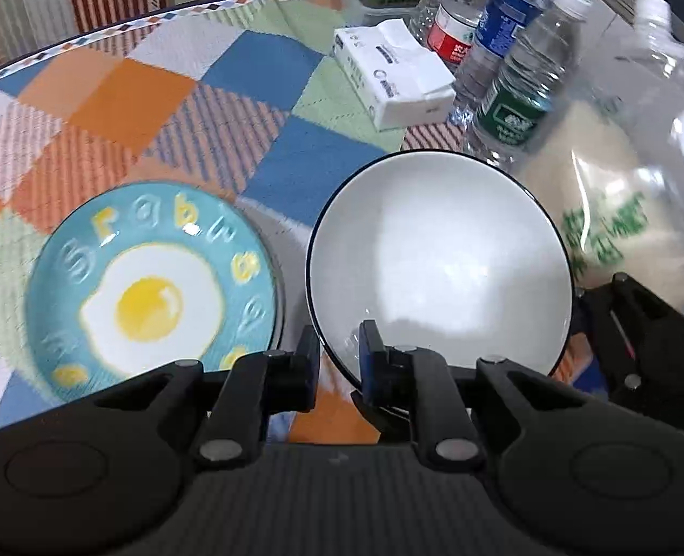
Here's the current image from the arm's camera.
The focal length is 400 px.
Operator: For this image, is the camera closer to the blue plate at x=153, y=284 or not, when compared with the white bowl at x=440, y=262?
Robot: No.
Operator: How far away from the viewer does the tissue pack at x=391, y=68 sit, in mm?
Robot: 391 mm.
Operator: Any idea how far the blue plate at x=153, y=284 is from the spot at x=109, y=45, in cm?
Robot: 38.3 cm.
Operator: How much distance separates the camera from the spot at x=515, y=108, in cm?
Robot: 32.3 cm.
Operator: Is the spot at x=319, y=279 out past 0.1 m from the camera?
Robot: Yes.
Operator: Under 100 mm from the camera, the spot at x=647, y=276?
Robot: No.
